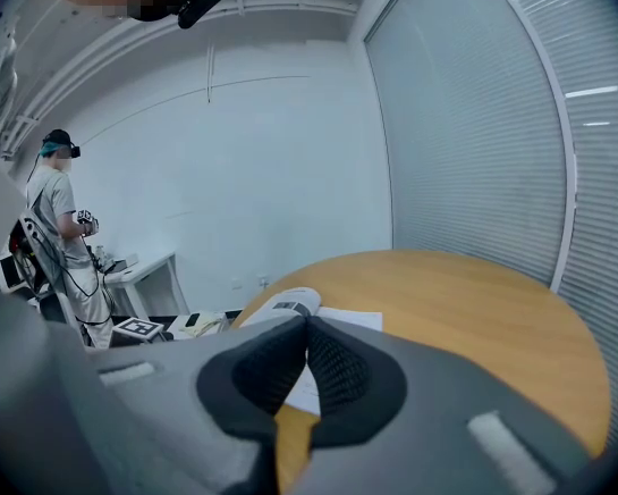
In terms of distance to the camera, between the point at 194,135 and the point at 175,231 the larger belongs to the point at 175,231.
In terms of distance to the camera, between the point at 170,311 and the point at 256,83 the larger belongs to the point at 170,311.
The distance from the camera to the point at 374,229 is 1.51 m.
Measured in 3D, the distance from the point at 175,231 to the point at 194,135 is 0.86 m.
The camera is separated from the point at 312,216 by 1.43 m.
